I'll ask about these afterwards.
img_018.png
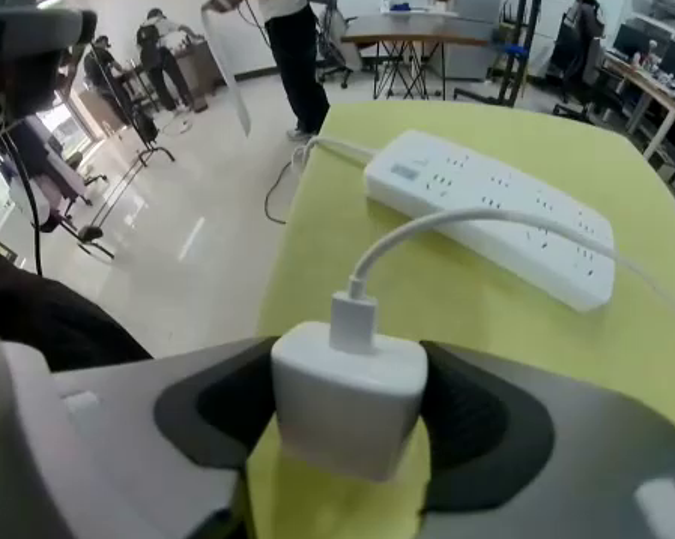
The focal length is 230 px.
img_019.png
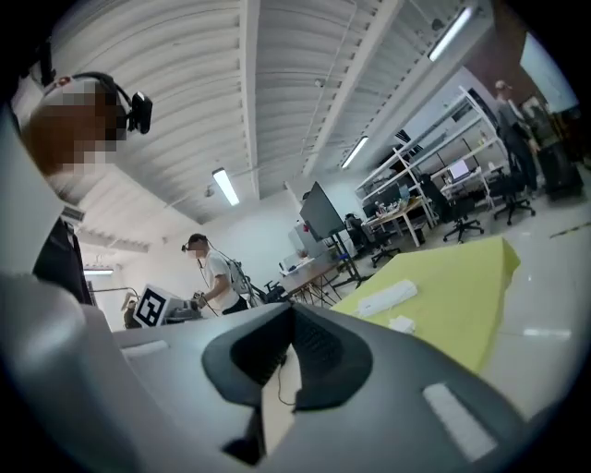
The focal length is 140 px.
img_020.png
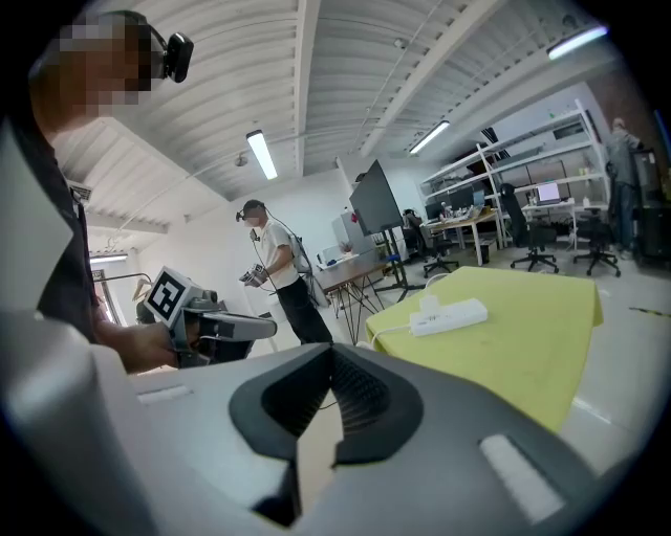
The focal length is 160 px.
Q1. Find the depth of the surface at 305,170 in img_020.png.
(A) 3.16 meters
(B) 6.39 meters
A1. A

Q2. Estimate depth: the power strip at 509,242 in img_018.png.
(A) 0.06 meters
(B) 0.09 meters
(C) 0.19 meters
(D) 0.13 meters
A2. D

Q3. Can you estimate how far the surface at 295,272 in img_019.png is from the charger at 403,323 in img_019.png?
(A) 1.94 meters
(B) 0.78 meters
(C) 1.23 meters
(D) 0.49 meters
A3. A

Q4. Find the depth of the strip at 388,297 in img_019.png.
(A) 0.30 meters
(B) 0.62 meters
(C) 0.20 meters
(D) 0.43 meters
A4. D

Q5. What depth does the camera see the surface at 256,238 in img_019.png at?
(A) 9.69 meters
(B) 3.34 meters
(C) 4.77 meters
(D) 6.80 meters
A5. B

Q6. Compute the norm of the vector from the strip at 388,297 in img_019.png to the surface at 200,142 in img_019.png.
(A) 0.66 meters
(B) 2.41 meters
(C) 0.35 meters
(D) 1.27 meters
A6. B

